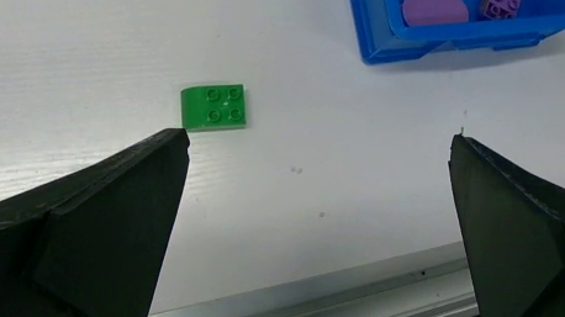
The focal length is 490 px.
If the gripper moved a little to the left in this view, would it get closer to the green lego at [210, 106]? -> yes
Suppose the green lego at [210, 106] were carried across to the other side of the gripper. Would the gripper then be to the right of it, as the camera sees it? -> no
